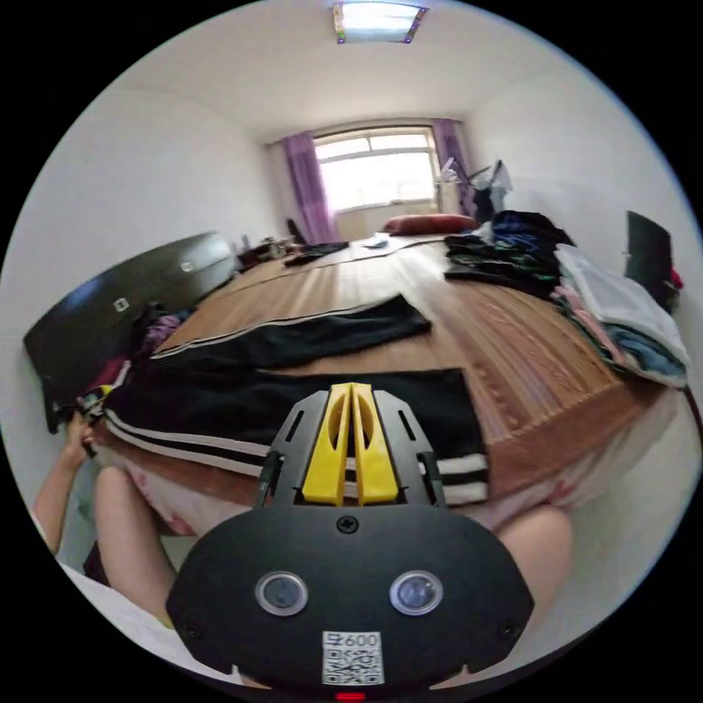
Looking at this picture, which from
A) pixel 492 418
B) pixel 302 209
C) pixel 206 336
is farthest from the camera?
pixel 302 209

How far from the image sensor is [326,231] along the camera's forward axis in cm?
409.0

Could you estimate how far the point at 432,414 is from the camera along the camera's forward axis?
0.265m

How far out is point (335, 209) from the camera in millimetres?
3993

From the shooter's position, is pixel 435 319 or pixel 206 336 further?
pixel 206 336

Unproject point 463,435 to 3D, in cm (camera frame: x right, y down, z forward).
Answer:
(14.9, 9.6, 23.1)

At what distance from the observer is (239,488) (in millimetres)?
240

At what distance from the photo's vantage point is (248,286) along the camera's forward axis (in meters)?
1.226

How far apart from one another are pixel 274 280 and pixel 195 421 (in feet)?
3.406

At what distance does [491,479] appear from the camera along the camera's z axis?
177mm

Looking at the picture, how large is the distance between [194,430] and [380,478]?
16.61 inches

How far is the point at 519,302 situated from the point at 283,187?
5.148m

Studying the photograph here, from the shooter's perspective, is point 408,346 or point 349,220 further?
point 349,220

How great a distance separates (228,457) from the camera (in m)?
0.273

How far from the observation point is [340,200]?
3897mm

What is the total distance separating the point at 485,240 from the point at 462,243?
10.6 centimetres

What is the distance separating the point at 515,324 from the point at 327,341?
41.4 centimetres

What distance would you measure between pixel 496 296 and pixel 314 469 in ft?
1.914

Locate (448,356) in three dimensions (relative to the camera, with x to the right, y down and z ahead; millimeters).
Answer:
(187, -7, 356)

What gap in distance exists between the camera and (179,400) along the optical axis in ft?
1.335

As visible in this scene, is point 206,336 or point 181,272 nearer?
point 206,336

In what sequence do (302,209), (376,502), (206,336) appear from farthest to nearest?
1. (302,209)
2. (206,336)
3. (376,502)

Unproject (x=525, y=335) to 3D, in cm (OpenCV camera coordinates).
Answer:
(33.6, -4.5, 30.5)
